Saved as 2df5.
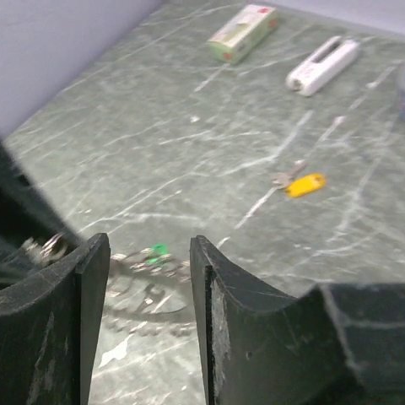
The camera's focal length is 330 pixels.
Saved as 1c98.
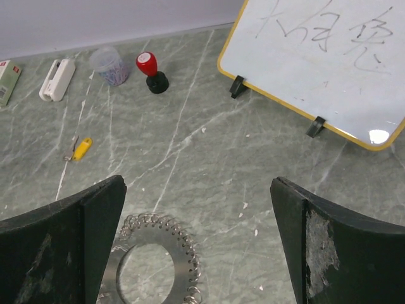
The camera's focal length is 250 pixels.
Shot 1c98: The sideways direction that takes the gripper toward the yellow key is left.
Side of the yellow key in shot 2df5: right.
